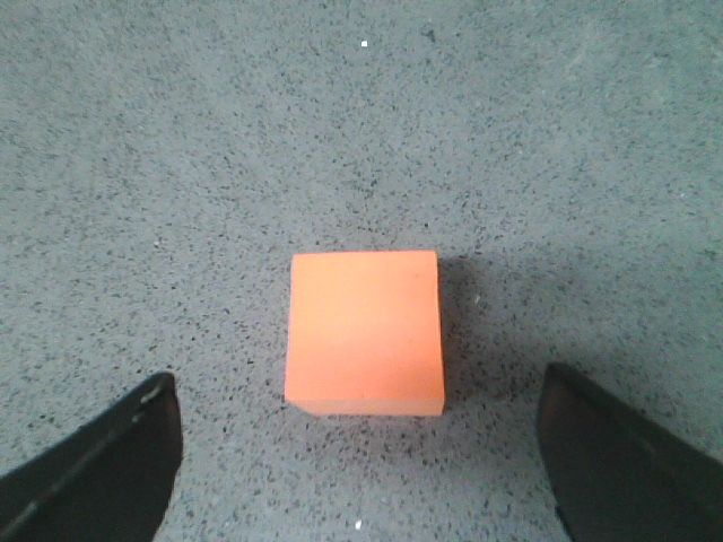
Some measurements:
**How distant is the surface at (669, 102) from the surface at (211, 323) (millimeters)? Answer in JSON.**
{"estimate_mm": 280}

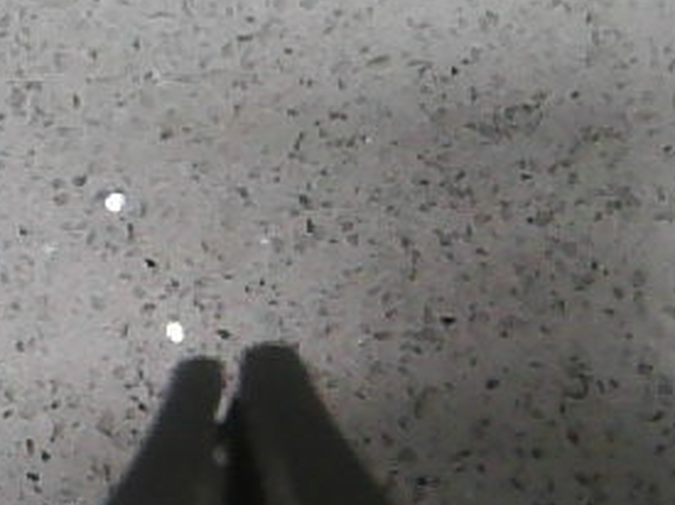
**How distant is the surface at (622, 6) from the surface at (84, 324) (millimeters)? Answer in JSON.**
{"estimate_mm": 131}

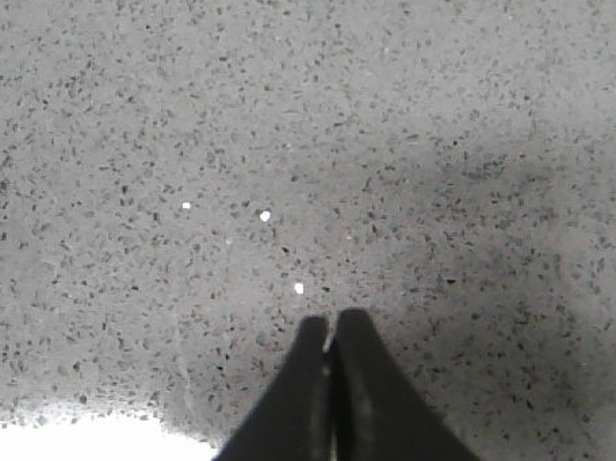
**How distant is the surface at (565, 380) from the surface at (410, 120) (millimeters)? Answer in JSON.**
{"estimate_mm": 107}

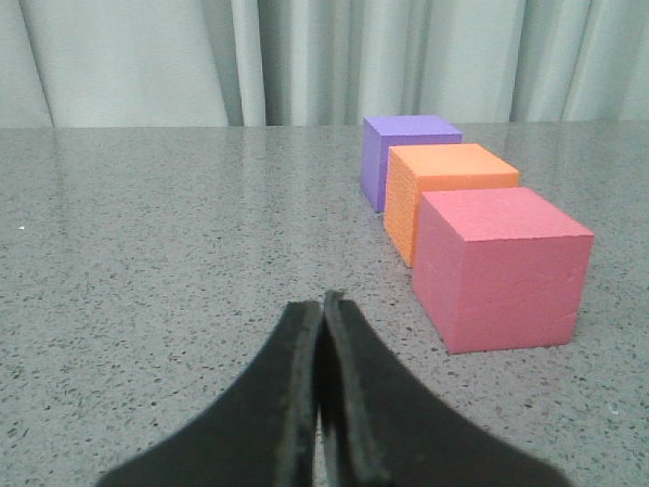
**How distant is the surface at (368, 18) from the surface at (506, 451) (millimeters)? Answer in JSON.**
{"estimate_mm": 604}

